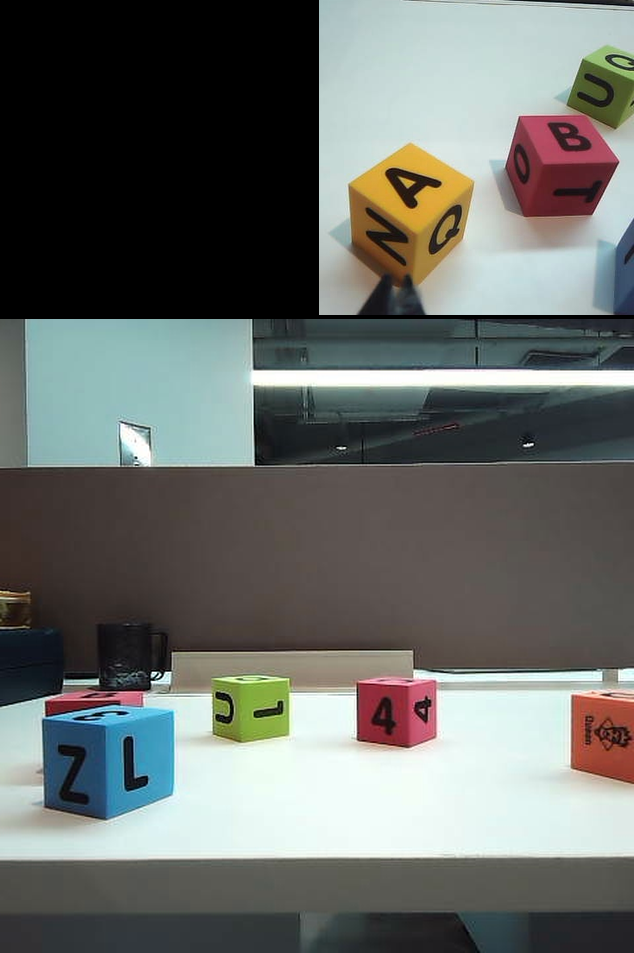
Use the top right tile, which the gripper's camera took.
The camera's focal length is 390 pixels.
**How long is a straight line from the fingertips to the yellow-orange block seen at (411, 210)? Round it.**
About 4 inches.

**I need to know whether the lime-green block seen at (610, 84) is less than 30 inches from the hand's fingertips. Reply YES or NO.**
YES

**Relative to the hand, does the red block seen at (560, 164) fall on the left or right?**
Right!

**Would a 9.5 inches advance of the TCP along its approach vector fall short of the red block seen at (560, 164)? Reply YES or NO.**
NO

